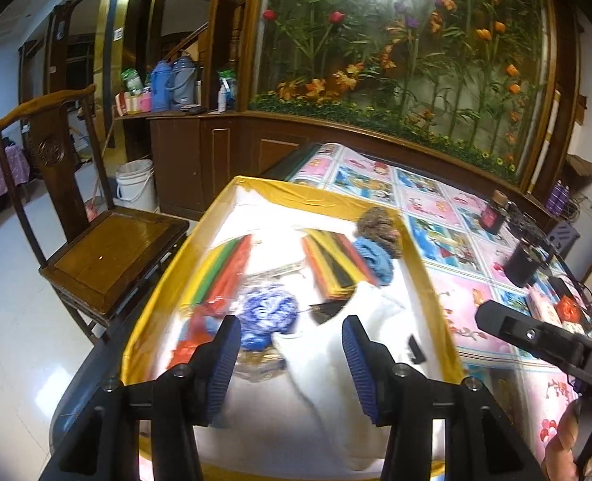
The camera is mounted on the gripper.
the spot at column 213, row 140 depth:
1.4 m.
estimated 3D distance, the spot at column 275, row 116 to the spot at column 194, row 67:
0.7 m.
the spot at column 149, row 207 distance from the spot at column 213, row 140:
0.7 m.
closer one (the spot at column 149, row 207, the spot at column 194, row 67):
The spot at column 194, row 67.
